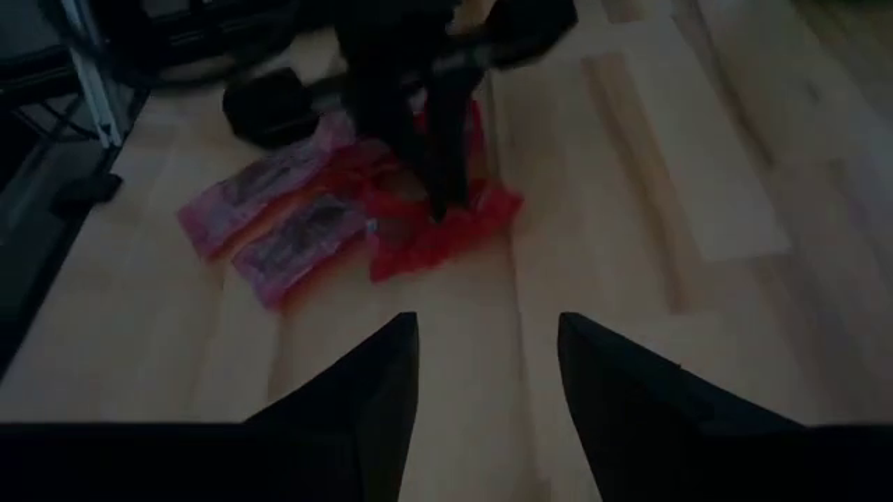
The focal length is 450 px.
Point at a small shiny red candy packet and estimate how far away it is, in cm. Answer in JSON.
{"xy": [274, 262], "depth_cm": 27.9}
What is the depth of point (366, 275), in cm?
26.5
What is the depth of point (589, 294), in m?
0.23
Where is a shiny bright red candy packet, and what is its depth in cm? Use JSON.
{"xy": [413, 243], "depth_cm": 26.5}
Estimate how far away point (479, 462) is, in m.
0.20
